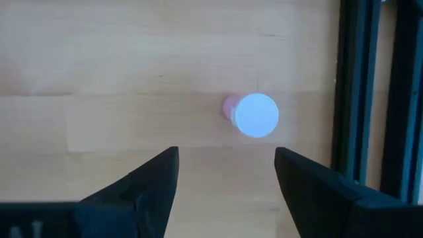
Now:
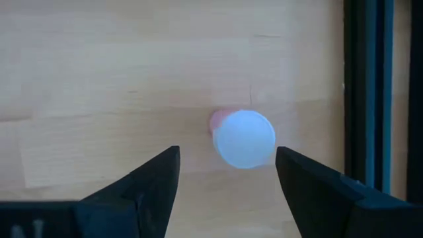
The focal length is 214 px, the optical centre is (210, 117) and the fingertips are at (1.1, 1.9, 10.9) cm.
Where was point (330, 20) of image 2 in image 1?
[327, 25]
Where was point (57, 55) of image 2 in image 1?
[96, 42]
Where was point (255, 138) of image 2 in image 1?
[264, 114]
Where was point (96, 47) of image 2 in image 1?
[129, 38]
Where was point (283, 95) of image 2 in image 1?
[284, 86]
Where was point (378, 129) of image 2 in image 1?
[360, 119]
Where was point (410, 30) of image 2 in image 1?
[392, 37]
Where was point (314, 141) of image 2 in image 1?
[308, 126]
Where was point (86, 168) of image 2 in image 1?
[118, 139]
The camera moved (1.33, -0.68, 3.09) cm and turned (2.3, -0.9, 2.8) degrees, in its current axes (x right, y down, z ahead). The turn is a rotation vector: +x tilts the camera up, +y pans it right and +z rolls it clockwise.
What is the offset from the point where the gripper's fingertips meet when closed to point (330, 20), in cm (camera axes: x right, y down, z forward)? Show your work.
Same point in image 1: (327, 25)
Lens distortion: small
With the camera's turn undone = (327, 25) rotated by (-2.3, 0.9, -2.8) degrees = (325, 29)
Parallax in y = 29 - 20 = 9 px, too small to triangulate
Estimated depth ~ 15.6 cm
Right of the camera ~ 8.9 cm
Down from the camera ~ -7.1 cm
From the fingertips = (right, down, depth) - fingertips = (8.9, -7.1, 15.6) - (1.1, 1.9, 10.9) = (7.8, -9.0, 4.7) cm
Between the fingers? no
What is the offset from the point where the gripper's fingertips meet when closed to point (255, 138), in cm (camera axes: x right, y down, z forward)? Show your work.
Same point in image 1: (264, 114)
Lens distortion: small
With the camera's turn undone = (264, 114) rotated by (-2.3, 0.9, -2.8) degrees = (268, 120)
Parallax in y = 120 - 138 = -18 px
Pixels from centre = 120 - 117 = 3 px
Depth = (focal length * move down - pixels from centre * move ahead) / parallax = (214 * (-0.68) - 3 * 3.09) / (-18) = (-145.52 - 9.27) / (-18) = -154.79 / (-18) = 8.6 cm
Right of the camera = (x - centre x) * depth / focal length = (255 - 210) * 8.6 / 214 = 1.8 cm
Down from the camera = (y - centre y) * depth / focal length = (138 - 117) * 8.6 / 214 = 0.8 cm
From the fingertips = (right, down, depth) - fingertips = (1.8, 0.8, 8.6) - (1.1, 1.9, 10.9) = (0.7, -1.1, -2.3) cm
Between the fingers? maybe
